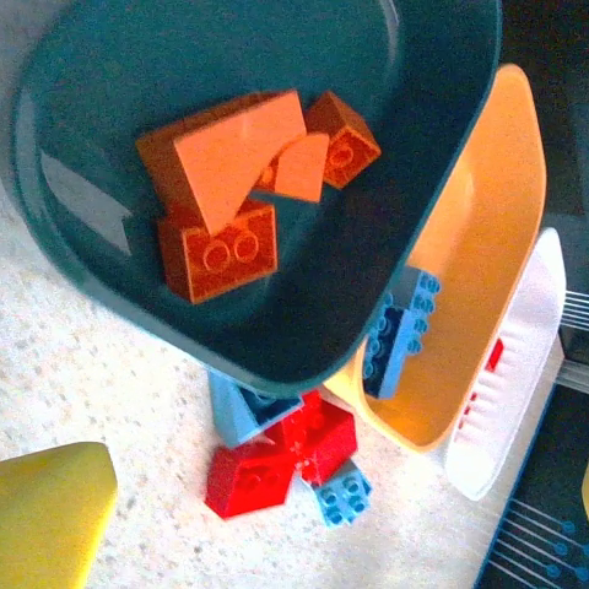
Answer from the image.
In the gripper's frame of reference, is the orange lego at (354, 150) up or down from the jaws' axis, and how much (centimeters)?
2.5 centimeters up

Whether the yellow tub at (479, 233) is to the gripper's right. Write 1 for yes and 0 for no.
1

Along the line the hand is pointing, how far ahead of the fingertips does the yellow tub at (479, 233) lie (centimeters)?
32.4 centimeters

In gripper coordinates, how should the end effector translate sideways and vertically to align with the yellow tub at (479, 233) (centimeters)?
11.2 centimeters right; 6.8 centimeters down

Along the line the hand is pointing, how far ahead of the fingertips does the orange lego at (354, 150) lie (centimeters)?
19.4 centimeters

